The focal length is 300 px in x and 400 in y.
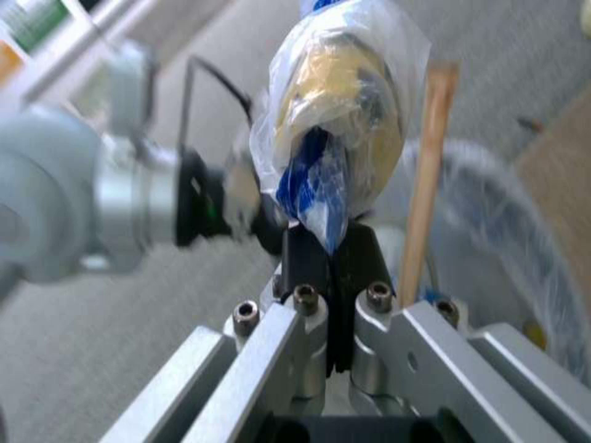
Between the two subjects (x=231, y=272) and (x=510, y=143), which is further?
(x=231, y=272)

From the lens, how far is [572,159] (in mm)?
520

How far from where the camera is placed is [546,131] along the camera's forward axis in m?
0.566

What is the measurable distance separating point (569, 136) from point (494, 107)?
14.8cm

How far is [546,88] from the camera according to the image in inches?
24.08

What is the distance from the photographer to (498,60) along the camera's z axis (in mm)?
709

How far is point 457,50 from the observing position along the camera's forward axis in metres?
0.793

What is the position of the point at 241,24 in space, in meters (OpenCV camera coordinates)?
(-0.318, -0.867, 1.734)

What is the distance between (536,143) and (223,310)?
0.731 m

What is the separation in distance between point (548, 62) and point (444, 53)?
0.242 m

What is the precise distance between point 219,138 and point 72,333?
65.7 cm

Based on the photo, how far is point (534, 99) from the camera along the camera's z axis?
615mm

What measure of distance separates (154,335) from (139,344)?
50 millimetres

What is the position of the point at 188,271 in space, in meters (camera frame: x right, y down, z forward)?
(-0.308, 0.106, 0.849)

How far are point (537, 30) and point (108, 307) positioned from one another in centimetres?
122.9

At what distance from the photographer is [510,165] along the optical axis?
57.2cm

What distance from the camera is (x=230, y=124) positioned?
1.145 meters

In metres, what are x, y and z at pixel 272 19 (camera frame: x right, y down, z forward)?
(-0.125, -0.804, 1.568)

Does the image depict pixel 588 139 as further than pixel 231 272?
No

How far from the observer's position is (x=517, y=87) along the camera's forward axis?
2.121 feet
